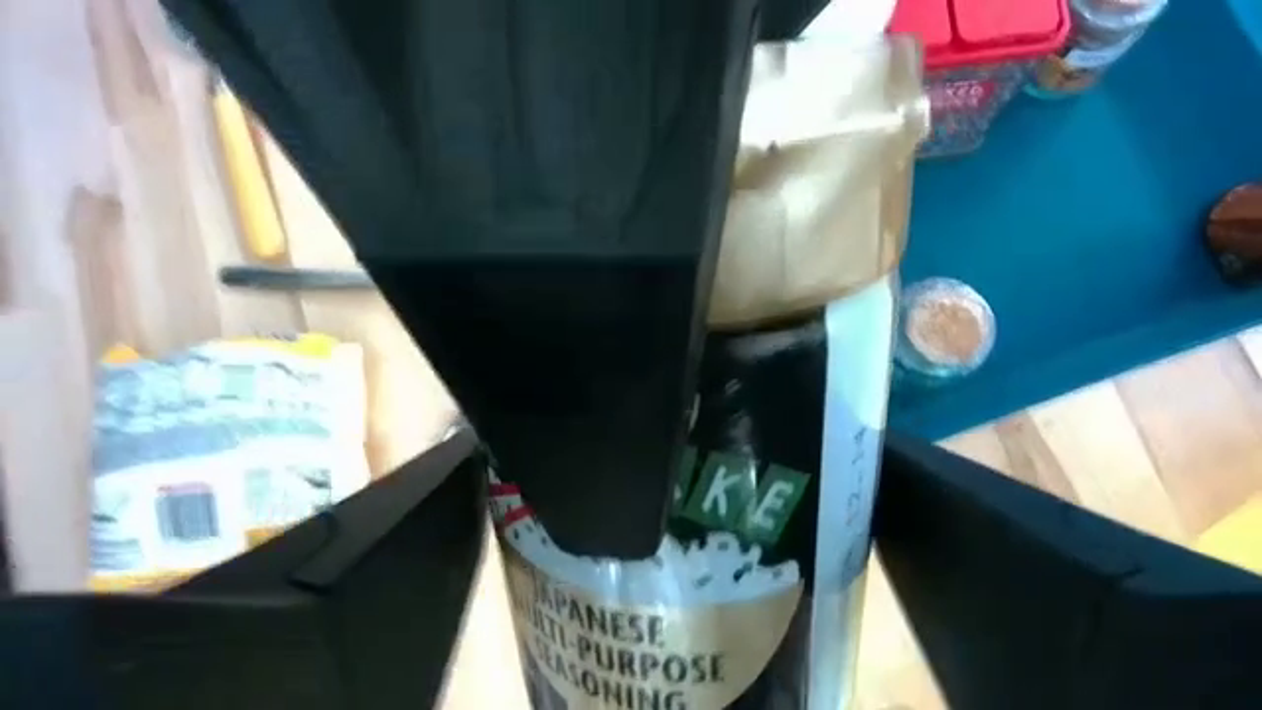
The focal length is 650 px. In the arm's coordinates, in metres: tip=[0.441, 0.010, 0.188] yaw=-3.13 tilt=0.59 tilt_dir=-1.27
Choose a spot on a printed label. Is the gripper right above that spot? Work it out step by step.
Printed label: at (671, 632)
Going straight down, the gripper lands at: (690, 460)
Offset right in the picture ≈ 0.000 m
Offset up in the picture ≈ -0.022 m
Picture right, in the arm's axes = (cos(yaw), sin(yaw)) = (cos(-3.13), sin(-3.13)) = (-1.000, -0.012)
Picture up, in the arm's axes = (-sin(yaw), cos(yaw)) = (0.012, -1.000)
Move = offset right × picture right + offset up × picture up = 0.000 × (-1.000, -0.012) + (-0.022) × (0.012, -1.000) = (0.000, 0.022) m
New position = tip + move = (0.441, 0.010) + (0.000, 0.022) = (0.441, 0.032) m
Length of the move = √(0.000² + 0.022²) = 0.022 m
Lined up (within 0.02 m)? 0.022 ≥ 0.02, so no
